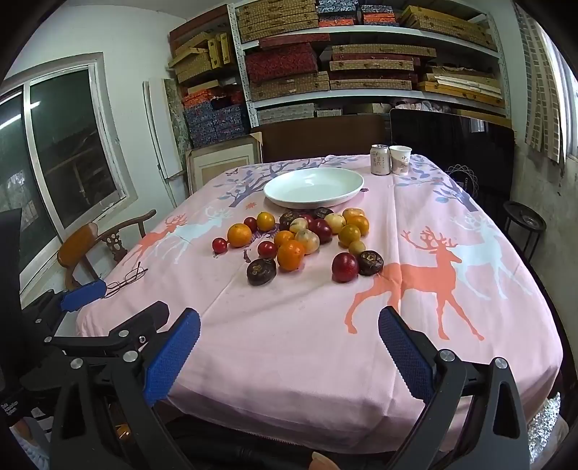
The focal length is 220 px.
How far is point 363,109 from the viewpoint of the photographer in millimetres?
1200

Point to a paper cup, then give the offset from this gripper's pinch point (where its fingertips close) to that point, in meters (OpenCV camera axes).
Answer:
(400, 160), offset (0.326, -0.294, 0.440)

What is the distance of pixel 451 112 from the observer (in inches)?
39.98

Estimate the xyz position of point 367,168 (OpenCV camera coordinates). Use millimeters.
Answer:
(257, -264, 684)

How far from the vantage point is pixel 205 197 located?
66.4 cm

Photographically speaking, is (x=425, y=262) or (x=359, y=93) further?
(x=359, y=93)

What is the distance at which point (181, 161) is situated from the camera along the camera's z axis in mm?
1546

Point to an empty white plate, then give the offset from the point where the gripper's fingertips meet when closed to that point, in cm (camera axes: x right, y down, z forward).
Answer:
(313,187), offset (6.2, -19.8, 46.1)

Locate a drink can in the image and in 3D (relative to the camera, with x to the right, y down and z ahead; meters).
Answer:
(380,160), at (0.271, -0.260, 0.596)

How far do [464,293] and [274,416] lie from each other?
276mm

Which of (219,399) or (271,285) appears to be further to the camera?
(271,285)

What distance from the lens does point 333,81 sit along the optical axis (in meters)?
1.078

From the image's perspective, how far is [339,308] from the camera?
0.858 feet

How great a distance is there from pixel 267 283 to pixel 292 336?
107 millimetres

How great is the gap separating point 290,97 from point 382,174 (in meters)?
0.984

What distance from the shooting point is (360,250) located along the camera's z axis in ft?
1.071

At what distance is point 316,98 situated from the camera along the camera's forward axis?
46.43 inches

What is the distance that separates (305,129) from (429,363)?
146.8cm

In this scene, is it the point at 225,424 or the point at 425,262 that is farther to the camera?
the point at 425,262

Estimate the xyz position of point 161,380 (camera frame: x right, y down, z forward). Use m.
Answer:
(-0.049, 0.050, 0.062)
